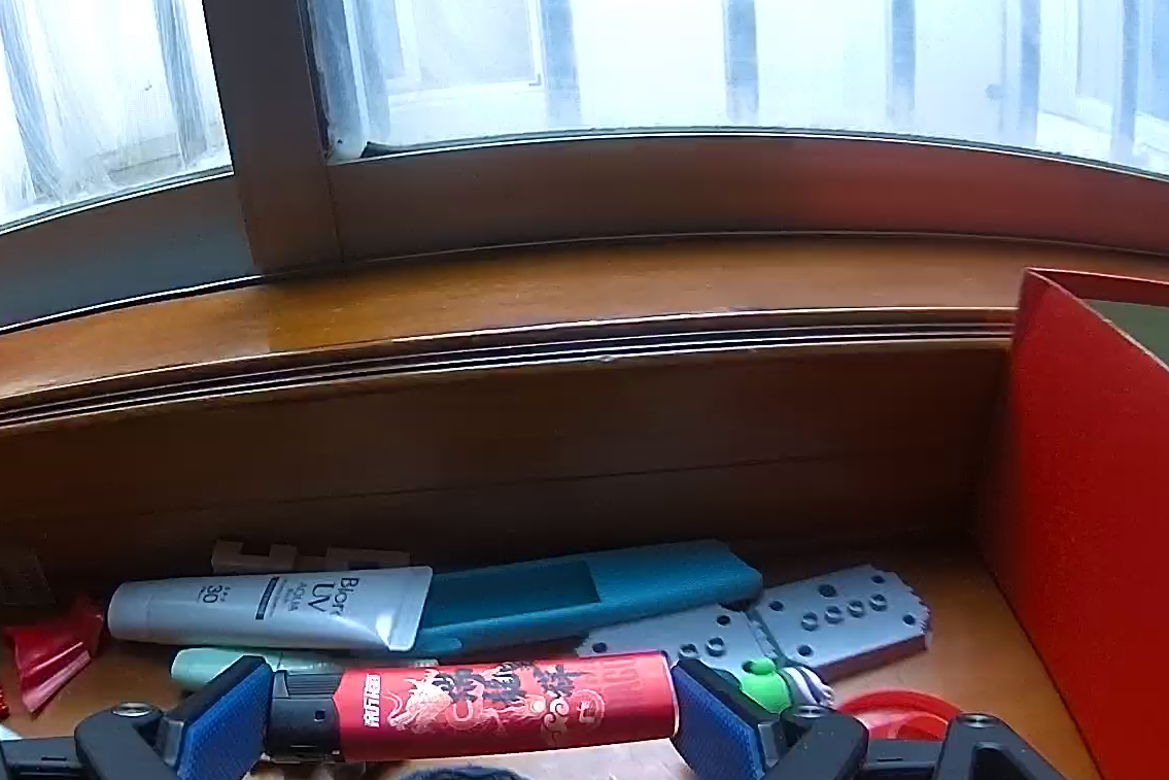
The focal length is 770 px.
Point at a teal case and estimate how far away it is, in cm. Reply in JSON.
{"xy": [559, 596], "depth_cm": 26.9}
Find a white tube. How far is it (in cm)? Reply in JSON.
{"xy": [331, 609], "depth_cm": 25.9}
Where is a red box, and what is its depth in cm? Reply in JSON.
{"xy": [1132, 531], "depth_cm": 17.3}
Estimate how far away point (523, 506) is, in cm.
28.2
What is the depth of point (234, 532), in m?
0.29
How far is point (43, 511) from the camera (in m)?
0.29
